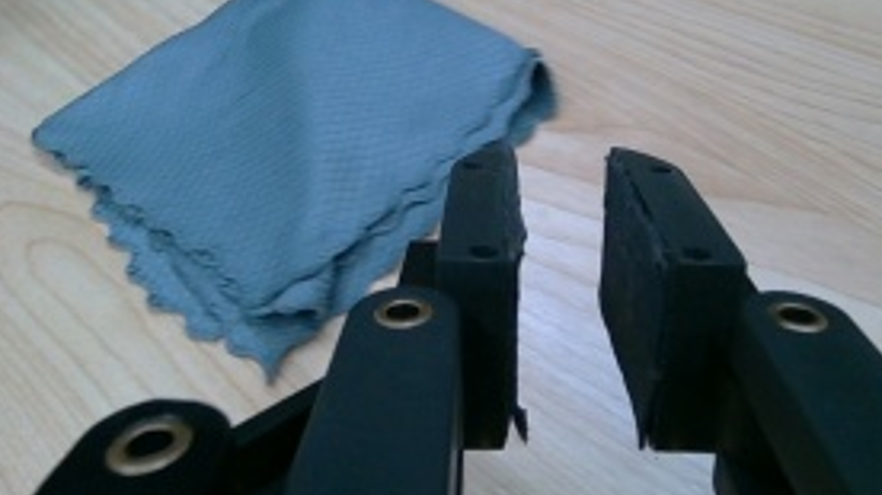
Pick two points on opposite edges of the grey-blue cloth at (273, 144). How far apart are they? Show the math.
Actual size ≈ 12.3 cm
Edge pixels: (130, 273), (432, 3)
Size in the image = √((432 − 130)² + (273 − 3)²) = 405 px
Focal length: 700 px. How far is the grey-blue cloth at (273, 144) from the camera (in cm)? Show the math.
Depth = focal length × actual size / size in the image = 700 × 12.3 / 405 = 21.3 cm
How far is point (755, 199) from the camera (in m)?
0.180
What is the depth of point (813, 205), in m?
0.178
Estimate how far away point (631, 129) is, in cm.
20.0
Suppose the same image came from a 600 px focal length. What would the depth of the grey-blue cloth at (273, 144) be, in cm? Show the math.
Depth = focal length × actual size / size in the image = 600 × 12.3 / 405 = 18.2 cm
